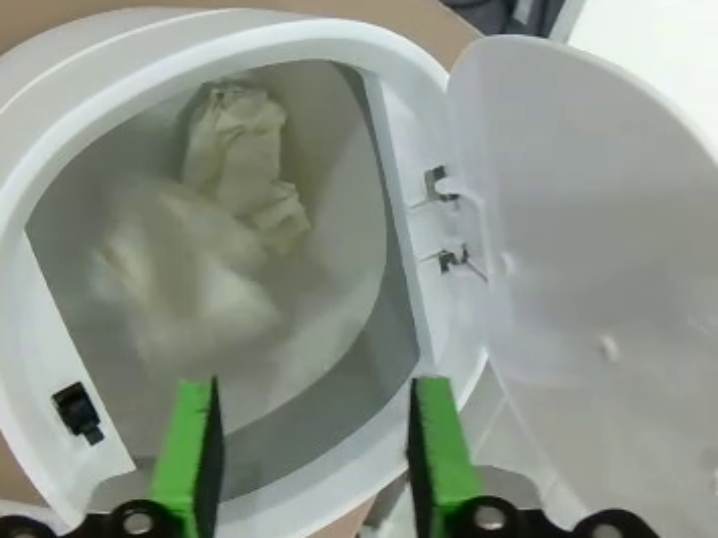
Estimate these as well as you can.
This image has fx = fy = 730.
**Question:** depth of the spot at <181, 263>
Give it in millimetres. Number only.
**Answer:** 289

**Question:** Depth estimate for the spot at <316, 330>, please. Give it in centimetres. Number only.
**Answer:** 26.1

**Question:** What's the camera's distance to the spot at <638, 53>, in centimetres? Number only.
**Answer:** 42.7

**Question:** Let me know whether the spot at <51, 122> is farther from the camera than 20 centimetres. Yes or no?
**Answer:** No

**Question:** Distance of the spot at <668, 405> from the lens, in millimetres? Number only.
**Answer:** 119

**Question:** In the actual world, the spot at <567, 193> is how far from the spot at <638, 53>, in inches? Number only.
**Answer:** 13.6

